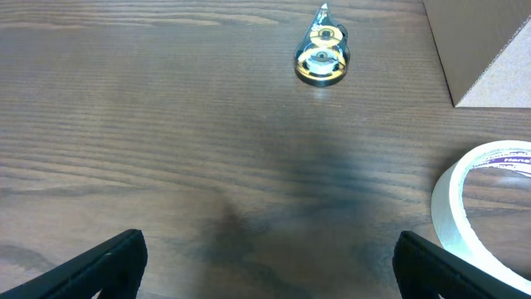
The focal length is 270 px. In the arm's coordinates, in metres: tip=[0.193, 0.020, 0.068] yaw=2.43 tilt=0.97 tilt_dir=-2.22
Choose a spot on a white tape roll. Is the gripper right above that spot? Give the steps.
White tape roll: pixel (506, 154)
Spot straight below the gripper: (277, 268)
Error right in the image ≈ 0.145 m
Error up in the image ≈ 0.063 m
Image right, in the arm's axes = (cos(yaw), sin(yaw)) = (cos(2.43), sin(2.43)) = (-0.757, 0.653)
Image up, in the arm's axes = (-sin(yaw), cos(yaw)) = (-0.653, -0.757)
Move = error right × image right + error up × image up = 0.145 × (-0.757, 0.653) + 0.063 × (-0.653, -0.757) = (-0.151, 0.047) m
Target = tip + move = (0.193, 0.020) + (-0.151, 0.047) = (0.042, 0.067) m
Distance to move = √((-0.151)² + 0.047²) = 0.158 m
Lined up (within 0.02 m)? 0.158 ≥ 0.02, so no
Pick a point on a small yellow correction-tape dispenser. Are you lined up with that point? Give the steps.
Small yellow correction-tape dispenser: pixel (321, 52)
Spot straight below the gripper: (277, 268)
Error right in the image ≈ 0.040 m
Error up in the image ≈ 0.165 m
Image right, in the arm's axes = (cos(yaw), sin(yaw)) = (cos(2.43), sin(2.43)) = (-0.757, 0.653)
Image up, in the arm's axes = (-sin(yaw), cos(yaw)) = (-0.653, -0.757)
Move = error right × image right + error up × image up = 0.040 × (-0.757, 0.653) + 0.165 × (-0.653, -0.757) = (-0.138, -0.099) m
Target = tip + move = (0.193, 0.020) + (-0.138, -0.099) = (0.055, -0.079) m
Distance to move = √((-0.138)² + (-0.099)²) = 0.170 m
Lined up (within 0.02 m)? 0.170 ≥ 0.02, so no
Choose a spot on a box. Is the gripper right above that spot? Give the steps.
Box: pixel (479, 27)
Spot straight below the gripper: (277, 268)
Error right in the image ≈ 0.136 m
Error up in the image ≈ 0.137 m
Image right, in the arm's axes = (cos(yaw), sin(yaw)) = (cos(2.43), sin(2.43)) = (-0.757, 0.653)
Image up, in the arm's axes = (-sin(yaw), cos(yaw)) = (-0.653, -0.757)
Move = error right × image right + error up × image up = 0.136 × (-0.757, 0.653) + 0.137 × (-0.653, -0.757) = (-0.192, -0.015) m
Target = tip + move = (0.193, 0.020) + (-0.192, -0.015) = (0.001, 0.005) m
Distance to move = √((-0.192)² + (-0.015)²) = 0.193 m
Lined up (within 0.02 m)? 0.193 ≥ 0.02, so no
